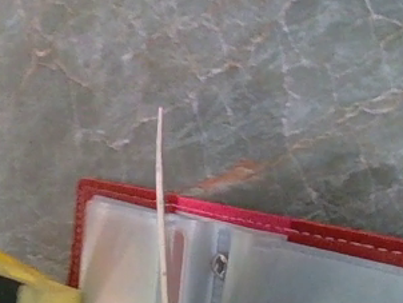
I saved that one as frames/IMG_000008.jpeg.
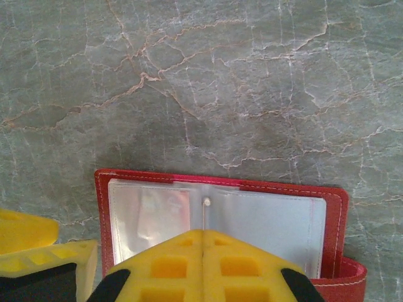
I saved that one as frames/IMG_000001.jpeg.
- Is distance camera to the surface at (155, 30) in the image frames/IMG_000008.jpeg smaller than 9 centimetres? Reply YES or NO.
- NO
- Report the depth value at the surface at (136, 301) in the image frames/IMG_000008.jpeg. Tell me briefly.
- Close to 16.2 centimetres.
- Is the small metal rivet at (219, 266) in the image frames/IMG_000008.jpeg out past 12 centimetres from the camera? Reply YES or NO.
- YES
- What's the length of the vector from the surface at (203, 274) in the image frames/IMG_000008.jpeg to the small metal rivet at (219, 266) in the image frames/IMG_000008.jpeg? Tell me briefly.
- Roughly 0.6 centimetres in a straight line.
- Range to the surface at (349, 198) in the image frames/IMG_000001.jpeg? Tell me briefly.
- 13.4 centimetres from the camera.
